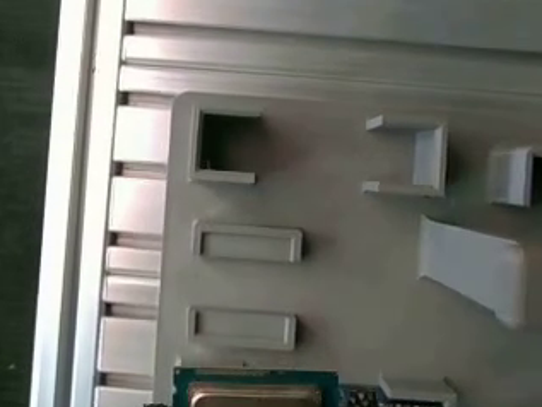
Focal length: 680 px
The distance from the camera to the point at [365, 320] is 383 mm.
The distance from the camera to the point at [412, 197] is 381 mm.
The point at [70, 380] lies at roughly 387 mm from the camera.
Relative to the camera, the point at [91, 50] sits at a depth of 379 mm.
